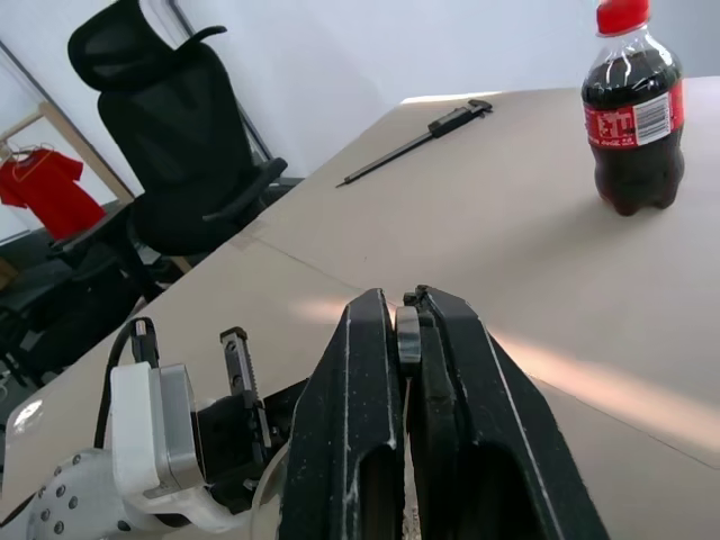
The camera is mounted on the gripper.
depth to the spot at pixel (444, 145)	58.0 cm
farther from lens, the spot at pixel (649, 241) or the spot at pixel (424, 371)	the spot at pixel (649, 241)
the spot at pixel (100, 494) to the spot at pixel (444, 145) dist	51.8 cm
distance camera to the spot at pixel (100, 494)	20.7 cm
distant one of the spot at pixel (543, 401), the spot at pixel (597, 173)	the spot at pixel (597, 173)
